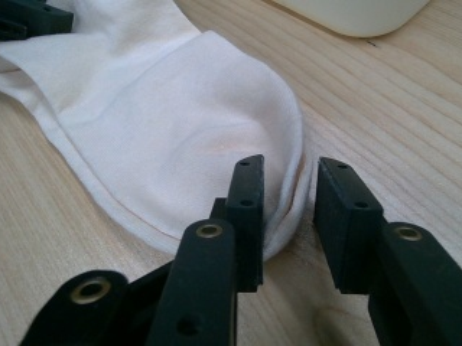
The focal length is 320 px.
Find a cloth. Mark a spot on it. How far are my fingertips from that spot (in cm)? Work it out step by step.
Where the fingertips would meet: pixel (289, 191), depth ≈ 11.2 cm
Cloth: pixel (156, 104), depth ≈ 13.2 cm
Forward = object depth − fingertip depth = 13.2 − 11.2 = 2.0 cm
Right of the fingertips ≈ -5.4 cm
Down from the fingertips ≈ -3.5 cm
Straight-line distance = √(forward² + right² + down²) = √(2.0² + (-5.4)² + (-3.5)²) = 6.7 cm
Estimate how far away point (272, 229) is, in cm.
9.5
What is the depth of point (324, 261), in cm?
10.2
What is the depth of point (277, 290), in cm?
10.0
